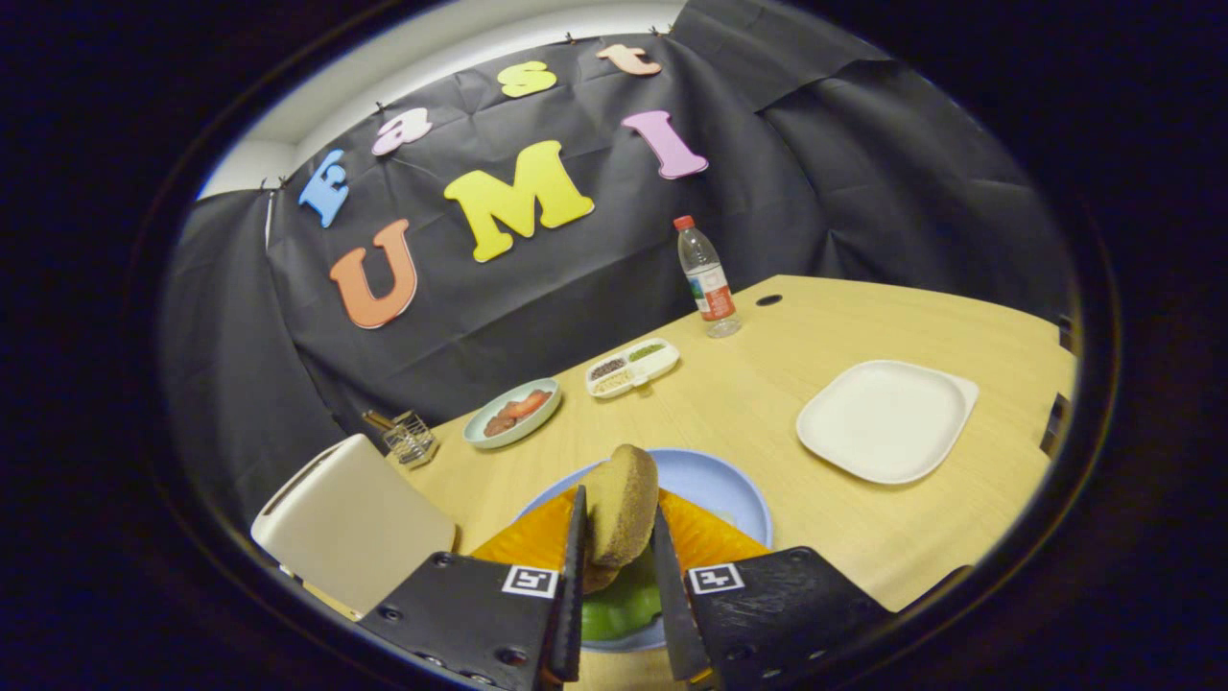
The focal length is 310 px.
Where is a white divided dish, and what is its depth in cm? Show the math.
Location: (633, 366)
Edge pixels: (585, 388), (677, 348)
Size in the image = sqrt((677 - 585)^2 + (388 - 348)^2) = 100 px
Real size ≈ 17.5 cm
Distance = focal length * real size / size in the image = 310 * 17.5 / 100 = 54.2 cm
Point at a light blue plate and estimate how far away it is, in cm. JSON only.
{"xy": [714, 485], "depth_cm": 20.3}
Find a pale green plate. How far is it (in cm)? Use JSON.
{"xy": [513, 414], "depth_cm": 52.4}
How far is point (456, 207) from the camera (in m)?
0.685
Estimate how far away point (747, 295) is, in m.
0.729
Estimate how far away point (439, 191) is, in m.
0.659
